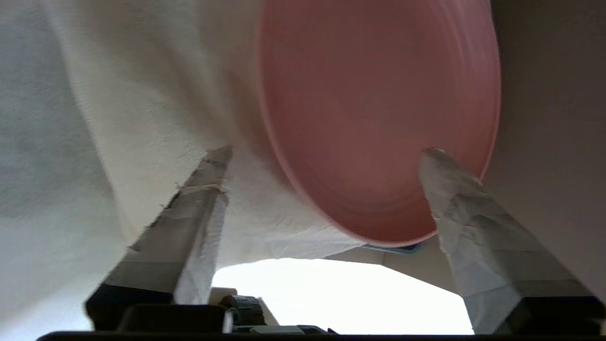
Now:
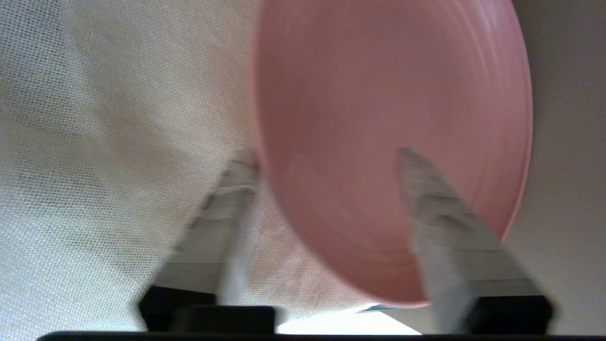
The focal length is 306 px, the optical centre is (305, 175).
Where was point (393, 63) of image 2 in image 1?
[407, 39]
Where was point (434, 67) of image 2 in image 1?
[440, 47]
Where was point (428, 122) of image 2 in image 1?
[433, 90]
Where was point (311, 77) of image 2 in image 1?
[345, 43]
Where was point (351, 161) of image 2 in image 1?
[371, 114]
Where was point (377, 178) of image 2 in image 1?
[391, 130]
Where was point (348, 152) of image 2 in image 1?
[369, 106]
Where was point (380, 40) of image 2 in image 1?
[398, 20]
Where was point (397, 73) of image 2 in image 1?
[411, 48]
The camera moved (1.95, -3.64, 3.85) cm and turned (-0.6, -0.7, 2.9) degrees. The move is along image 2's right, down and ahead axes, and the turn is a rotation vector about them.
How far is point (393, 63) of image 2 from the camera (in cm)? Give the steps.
Same point in image 1: (407, 39)
Lens distortion: small
Without the rotation = (407, 39) rotated by (0.6, 0.7, -2.9) degrees = (405, 29)
Parallax in y = 29 − 63 = -34 px
Pixels from centre = 29 − 175 = -146 px
Depth = (focal length × move down − pixels from centre × move ahead) ÷ parallax = (306 × (-3.64) − (-146) × 3.85) ÷ (-34) = (-1113.84 − (-562.1)) ÷ (-34) = -551.74 ÷ (-34) = 16.2 cm
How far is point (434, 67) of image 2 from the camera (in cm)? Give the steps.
Same point in image 1: (440, 47)
Lens distortion: small
Without the rotation = (440, 47) rotated by (0.6, 0.7, -2.9) degrees = (438, 36)
Parallax in y = 36 − 67 = -31 px
Pixels from centre = 36 − 175 = -139 px
Depth = (focal length × move down − pixels from centre × move ahead) ÷ parallax = (306 × (-3.64) − (-139) × 3.85) ÷ (-31) = (-1113.84 − (-535.15)) ÷ (-31) = -578.69 ÷ (-31) = 18.7 cm
